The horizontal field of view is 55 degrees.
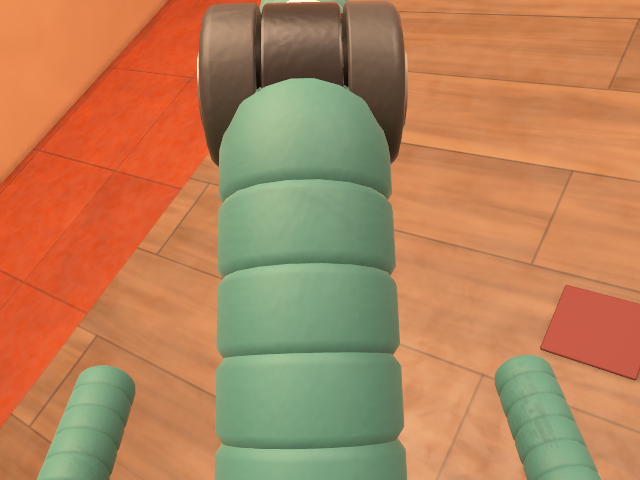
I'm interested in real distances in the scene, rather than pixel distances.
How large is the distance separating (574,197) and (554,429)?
63.9cm

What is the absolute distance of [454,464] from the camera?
1.917ft

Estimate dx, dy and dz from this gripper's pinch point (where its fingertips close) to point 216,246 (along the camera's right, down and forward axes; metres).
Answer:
(-0.145, 0.000, 0.735)

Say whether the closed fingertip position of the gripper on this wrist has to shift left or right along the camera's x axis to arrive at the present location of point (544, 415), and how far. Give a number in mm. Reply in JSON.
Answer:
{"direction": "right", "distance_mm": 50}

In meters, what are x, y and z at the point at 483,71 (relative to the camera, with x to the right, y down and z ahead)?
(0.236, -0.243, 0.887)

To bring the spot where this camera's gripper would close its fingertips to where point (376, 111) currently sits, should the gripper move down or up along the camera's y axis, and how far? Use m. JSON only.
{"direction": "up", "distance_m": 0.019}

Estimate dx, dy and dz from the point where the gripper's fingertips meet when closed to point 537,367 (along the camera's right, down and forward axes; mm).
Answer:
(52, 20, 9)

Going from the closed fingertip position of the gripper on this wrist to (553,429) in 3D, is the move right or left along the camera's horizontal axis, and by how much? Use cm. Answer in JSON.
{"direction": "right", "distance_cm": 5.0}

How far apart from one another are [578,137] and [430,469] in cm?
44.1

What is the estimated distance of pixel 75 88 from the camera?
290.2 centimetres

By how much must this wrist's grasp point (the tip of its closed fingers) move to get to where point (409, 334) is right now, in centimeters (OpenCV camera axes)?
(10.1, 9.6, 54.9)

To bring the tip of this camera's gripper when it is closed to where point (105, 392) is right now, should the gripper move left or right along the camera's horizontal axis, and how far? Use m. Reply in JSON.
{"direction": "left", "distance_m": 0.047}

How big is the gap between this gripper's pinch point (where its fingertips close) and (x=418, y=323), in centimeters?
57.0

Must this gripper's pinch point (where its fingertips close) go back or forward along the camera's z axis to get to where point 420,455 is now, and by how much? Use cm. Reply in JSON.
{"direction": "forward", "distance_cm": 46.8}

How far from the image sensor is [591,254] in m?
0.662

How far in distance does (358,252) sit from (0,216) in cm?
286.1

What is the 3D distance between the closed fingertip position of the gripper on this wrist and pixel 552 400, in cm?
5.8

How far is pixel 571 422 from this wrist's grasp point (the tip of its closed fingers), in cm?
6.2

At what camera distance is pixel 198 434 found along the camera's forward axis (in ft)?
2.297

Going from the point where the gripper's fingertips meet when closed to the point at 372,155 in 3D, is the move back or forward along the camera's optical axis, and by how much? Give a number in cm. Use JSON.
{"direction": "back", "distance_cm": 8.7}
